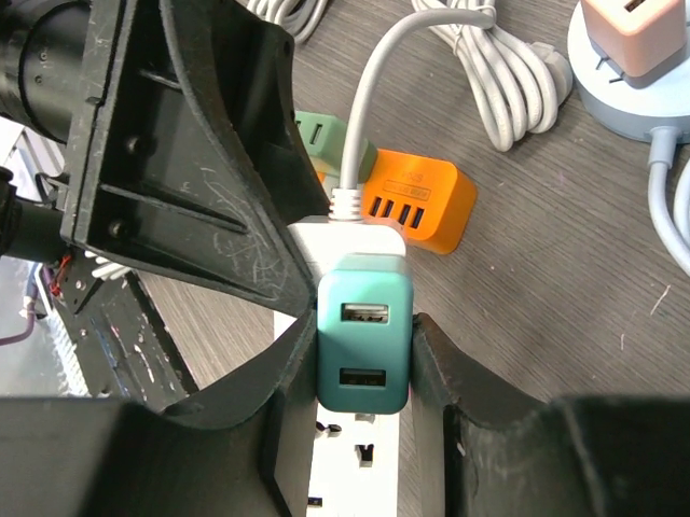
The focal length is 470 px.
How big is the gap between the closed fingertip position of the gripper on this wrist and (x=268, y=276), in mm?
37

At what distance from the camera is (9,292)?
0.644 meters

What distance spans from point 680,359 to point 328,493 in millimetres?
169

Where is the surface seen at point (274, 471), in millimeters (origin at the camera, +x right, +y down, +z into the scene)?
(-11, 32, 71)

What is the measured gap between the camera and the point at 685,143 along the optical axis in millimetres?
221

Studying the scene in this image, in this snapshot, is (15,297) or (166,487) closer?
(166,487)

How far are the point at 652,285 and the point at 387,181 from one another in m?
0.154

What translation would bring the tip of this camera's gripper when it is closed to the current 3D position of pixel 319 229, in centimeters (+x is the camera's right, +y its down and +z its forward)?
(-1.5, -3.0, 1.6)

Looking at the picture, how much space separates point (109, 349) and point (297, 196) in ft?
1.155

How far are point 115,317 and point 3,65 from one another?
1.120ft

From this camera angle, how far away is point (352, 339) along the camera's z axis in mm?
123

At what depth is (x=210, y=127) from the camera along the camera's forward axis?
14.9cm

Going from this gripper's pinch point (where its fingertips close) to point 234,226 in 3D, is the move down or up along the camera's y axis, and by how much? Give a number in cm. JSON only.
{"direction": "up", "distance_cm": 3.1}

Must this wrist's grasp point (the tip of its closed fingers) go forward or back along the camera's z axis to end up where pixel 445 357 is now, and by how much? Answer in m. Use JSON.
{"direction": "back", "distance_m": 0.048}

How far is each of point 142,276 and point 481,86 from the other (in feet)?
1.202

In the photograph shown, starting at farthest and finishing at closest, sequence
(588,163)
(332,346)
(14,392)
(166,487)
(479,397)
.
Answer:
1. (14,392)
2. (588,163)
3. (332,346)
4. (479,397)
5. (166,487)

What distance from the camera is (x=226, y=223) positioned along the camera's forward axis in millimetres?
161

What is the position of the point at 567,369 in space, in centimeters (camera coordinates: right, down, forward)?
(11.4, 5.7, 23.1)

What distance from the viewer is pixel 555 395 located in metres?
0.231

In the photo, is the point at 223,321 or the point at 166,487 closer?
the point at 166,487

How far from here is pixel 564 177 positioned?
0.254m

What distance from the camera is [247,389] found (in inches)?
3.31

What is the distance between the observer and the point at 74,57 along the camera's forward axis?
0.574ft

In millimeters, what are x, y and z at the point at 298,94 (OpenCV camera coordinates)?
(-39, -140, 400)

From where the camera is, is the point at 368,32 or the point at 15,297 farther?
the point at 15,297

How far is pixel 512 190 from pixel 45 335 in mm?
539

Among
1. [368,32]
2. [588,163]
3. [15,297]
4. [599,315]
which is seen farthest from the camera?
[15,297]
